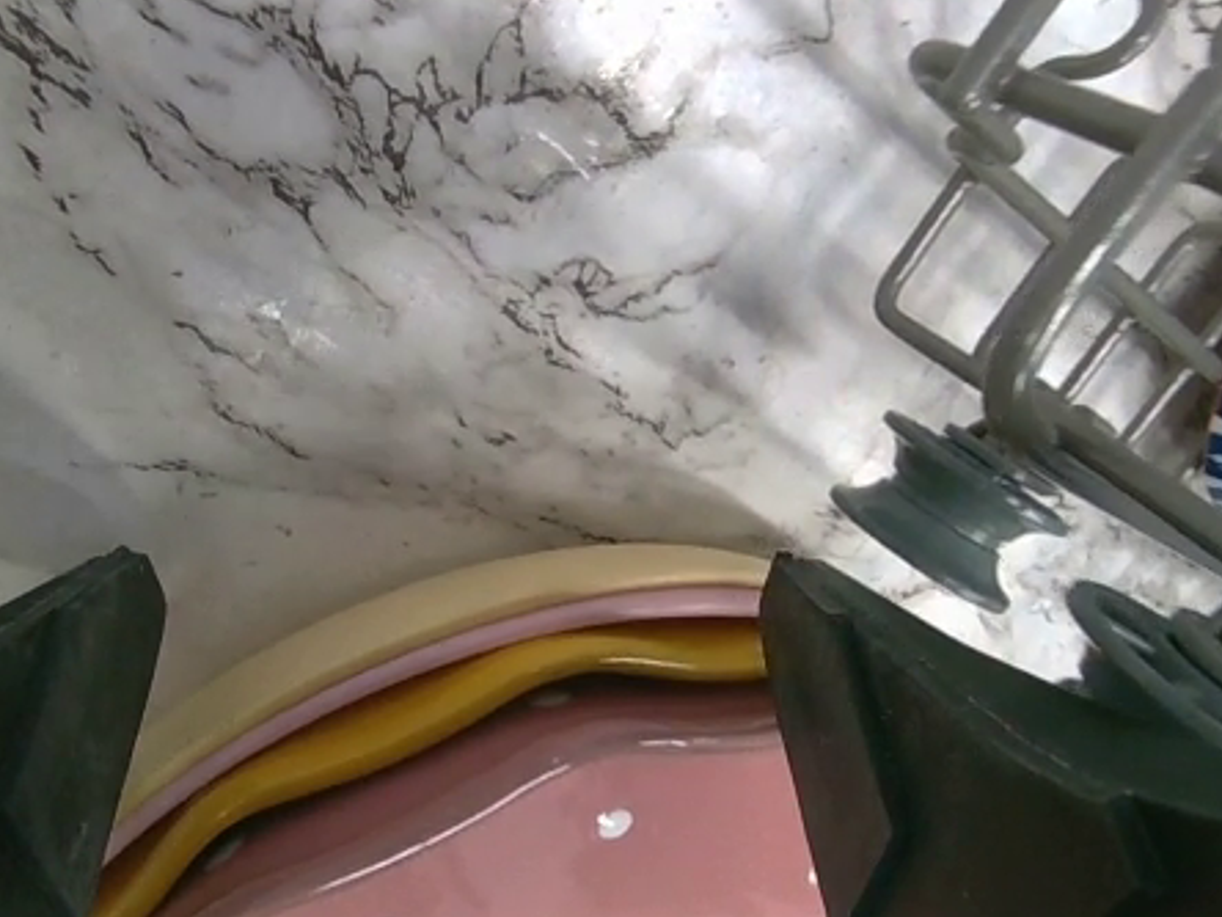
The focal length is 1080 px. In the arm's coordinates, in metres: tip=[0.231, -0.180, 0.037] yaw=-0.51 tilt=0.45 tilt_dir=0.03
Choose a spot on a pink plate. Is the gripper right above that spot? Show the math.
Pink plate: pixel (601, 915)
Going straight down, the gripper lands at: (397, 470)
Error right in the picture ~ 0.017 m
Error up in the picture ~ -0.066 m
Picture right, in the arm's axes = (cos(yaw), sin(yaw)) = (cos(-0.51), sin(-0.51)) = (0.873, -0.488)
Picture up, in the arm's axes = (-sin(yaw), cos(yaw)) = (0.488, 0.873)
Move = error right * picture right + error up * picture up = 0.017 * (0.873, -0.488) + (-0.066) * (0.488, 0.873) = (-0.017, -0.066) m
Goal = tip + move = (0.231, -0.180) + (-0.017, -0.066) = (0.214, -0.246) m
Distance to move = sqrt((-0.017)**2 + (-0.066)**2) = 0.068 m
Lined up (within 0.02 m)? 0.068 >= 0.02, so no
